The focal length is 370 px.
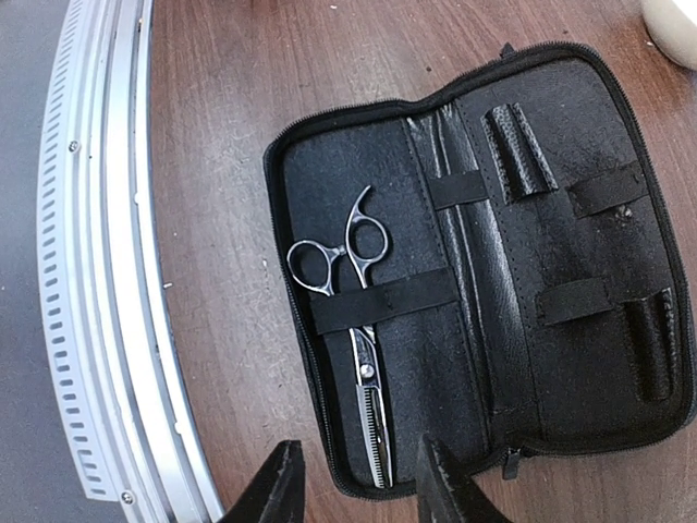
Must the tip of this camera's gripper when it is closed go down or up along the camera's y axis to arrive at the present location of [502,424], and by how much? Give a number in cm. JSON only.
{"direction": "down", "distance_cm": 3.5}

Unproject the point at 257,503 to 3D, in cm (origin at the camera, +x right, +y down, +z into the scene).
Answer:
(-1.9, 4.9, 6.2)

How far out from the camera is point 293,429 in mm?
196

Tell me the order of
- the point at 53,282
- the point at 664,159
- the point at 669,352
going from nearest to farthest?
1. the point at 669,352
2. the point at 664,159
3. the point at 53,282

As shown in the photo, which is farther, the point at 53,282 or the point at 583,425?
the point at 53,282

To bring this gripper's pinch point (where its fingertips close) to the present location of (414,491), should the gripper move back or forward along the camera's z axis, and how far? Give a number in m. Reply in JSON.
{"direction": "forward", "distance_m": 0.078}

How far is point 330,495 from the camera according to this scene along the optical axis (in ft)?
0.620

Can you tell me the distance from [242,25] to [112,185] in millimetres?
157

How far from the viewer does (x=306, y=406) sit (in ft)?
0.648

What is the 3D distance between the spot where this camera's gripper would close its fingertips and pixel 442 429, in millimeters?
108

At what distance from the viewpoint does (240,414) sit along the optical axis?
0.658ft

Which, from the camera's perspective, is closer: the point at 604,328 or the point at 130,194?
the point at 604,328

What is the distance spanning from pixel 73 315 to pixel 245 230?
0.511 ft

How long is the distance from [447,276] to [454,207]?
3.8 centimetres

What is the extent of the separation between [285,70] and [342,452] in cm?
24.2

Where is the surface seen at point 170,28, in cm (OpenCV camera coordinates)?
(-15.7, -19.8, 24.7)

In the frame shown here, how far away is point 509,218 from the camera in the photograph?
0.184m

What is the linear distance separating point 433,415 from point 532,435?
0.190 ft

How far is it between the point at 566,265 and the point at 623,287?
3.3 centimetres

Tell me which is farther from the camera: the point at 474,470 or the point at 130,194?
the point at 130,194

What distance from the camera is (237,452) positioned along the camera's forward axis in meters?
0.197

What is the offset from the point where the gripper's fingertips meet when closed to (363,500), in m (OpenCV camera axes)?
(0.004, 0.088, 0.095)

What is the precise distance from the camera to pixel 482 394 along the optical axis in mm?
181

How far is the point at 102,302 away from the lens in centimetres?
21.8

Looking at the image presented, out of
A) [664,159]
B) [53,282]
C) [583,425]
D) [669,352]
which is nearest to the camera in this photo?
[669,352]

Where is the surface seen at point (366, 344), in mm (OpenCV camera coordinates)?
(6, 44, 187)

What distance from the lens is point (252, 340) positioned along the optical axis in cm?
20.6
